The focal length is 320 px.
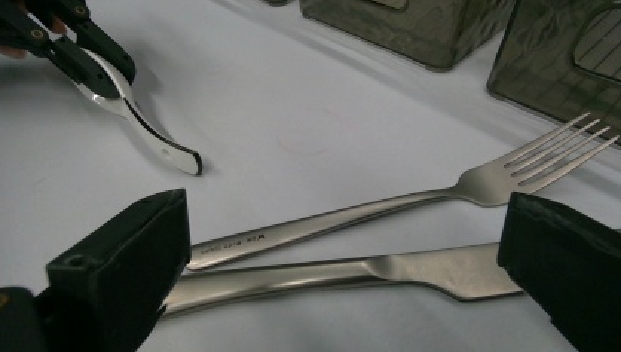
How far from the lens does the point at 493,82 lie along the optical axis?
190 millimetres

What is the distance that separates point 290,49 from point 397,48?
0.082m

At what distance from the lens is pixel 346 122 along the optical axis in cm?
19.3

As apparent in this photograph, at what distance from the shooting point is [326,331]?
0.122 m

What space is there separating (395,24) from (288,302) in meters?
0.187

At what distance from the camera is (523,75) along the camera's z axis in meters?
0.175

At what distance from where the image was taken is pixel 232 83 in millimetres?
232

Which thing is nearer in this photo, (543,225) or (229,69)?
(543,225)

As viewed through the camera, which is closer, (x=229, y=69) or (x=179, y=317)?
(x=179, y=317)

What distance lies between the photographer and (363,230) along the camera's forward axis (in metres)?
0.147

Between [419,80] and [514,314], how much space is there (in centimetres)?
14.5

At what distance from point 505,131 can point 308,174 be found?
0.109m

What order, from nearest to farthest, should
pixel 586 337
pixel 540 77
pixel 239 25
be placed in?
pixel 586 337
pixel 540 77
pixel 239 25

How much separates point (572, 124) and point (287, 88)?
0.164 metres

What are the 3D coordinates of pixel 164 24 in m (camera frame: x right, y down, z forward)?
(-0.142, -0.147, 0.310)

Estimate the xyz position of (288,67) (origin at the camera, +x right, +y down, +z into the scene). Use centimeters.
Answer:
(-1.6, -8.0, 23.7)

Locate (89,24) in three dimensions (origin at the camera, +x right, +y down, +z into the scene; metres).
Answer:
(-0.146, -0.101, 0.212)

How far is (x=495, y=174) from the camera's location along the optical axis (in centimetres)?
15.6

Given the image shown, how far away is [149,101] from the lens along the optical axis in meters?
0.231

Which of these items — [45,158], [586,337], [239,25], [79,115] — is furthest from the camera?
[239,25]

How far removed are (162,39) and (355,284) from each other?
277 mm

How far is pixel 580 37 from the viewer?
148 millimetres

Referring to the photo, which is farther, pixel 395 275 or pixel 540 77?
pixel 540 77
